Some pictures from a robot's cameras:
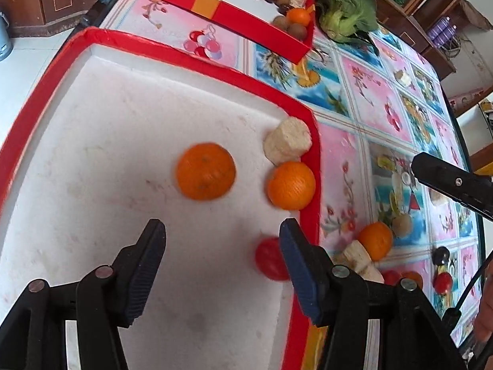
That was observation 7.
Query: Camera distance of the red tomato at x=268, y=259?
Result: 14.1 centimeters
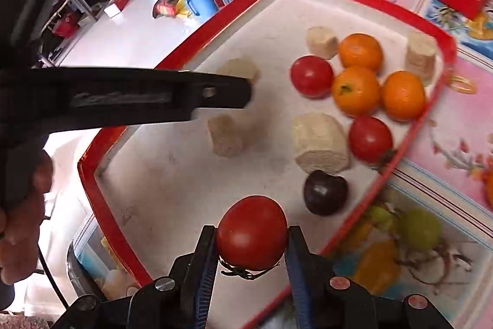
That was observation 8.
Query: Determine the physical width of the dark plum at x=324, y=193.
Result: 2.8 centimeters
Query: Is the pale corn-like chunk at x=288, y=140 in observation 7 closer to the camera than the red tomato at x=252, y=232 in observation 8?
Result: no
